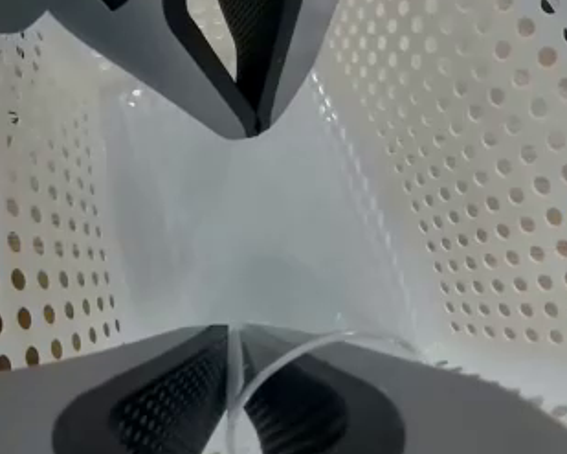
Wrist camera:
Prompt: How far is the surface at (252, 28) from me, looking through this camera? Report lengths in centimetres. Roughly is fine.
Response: 10

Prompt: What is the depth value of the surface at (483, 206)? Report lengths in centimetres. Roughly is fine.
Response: 15

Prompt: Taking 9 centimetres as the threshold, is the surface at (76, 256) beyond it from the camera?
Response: yes

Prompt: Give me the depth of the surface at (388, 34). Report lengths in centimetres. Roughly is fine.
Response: 16

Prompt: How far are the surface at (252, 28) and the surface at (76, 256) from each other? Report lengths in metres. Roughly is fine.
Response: 0.15

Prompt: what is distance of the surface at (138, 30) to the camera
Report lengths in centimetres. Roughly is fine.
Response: 6

